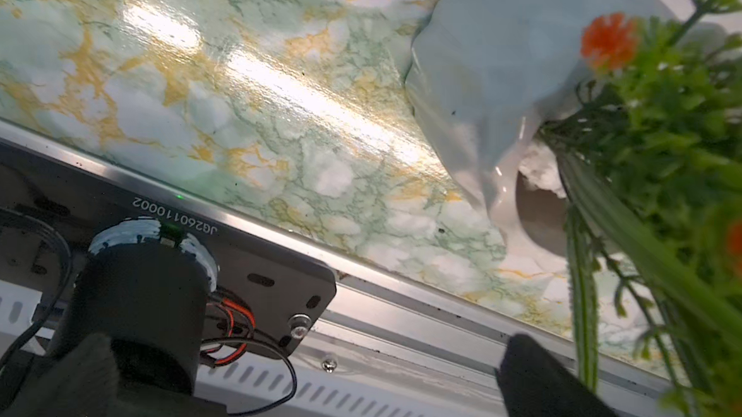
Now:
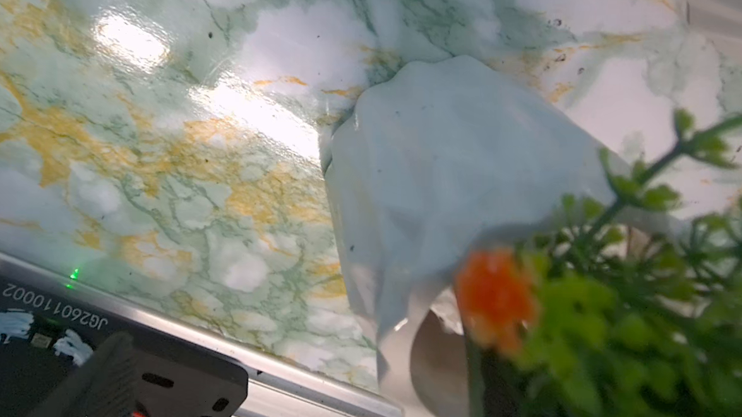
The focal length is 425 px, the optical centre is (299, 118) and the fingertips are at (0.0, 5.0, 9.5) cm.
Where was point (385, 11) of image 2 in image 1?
out of view
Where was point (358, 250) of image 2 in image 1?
[460, 112]
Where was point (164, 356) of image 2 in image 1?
[266, 257]
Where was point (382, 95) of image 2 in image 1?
out of view
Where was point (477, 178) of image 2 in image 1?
[566, 30]
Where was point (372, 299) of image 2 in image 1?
[476, 148]
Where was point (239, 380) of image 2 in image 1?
[329, 279]
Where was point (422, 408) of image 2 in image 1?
[525, 237]
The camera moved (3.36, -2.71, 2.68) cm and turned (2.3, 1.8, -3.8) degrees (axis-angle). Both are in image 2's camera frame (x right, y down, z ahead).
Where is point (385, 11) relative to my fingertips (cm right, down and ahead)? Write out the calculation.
In image 1: out of view, so can't triangulate
Estimated depth ≈ 15.0 cm
Right of the camera ≈ 3.0 cm
Down from the camera ≈ -3.5 cm
From the fingertips = (right, down, depth) − fingertips = (3.0, -3.5, 15.0) − (0.0, 5.0, 9.5) = (3.0, -8.5, 5.5) cm
Between the fingers? no
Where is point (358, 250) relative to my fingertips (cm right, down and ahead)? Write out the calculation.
In image 1: (460, 112)
Lens distortion: small, but non-square pixels can throw off triangulation
Estimated depth ≈ 11.7 cm
Right of the camera ≈ 1.6 cm
Down from the camera ≈ 3.4 cm
From the fingertips = (right, down, depth) − fingertips = (1.6, 3.4, 11.7) − (0.0, 5.0, 9.5) = (1.6, -1.6, 2.2) cm
Between the fingers? no
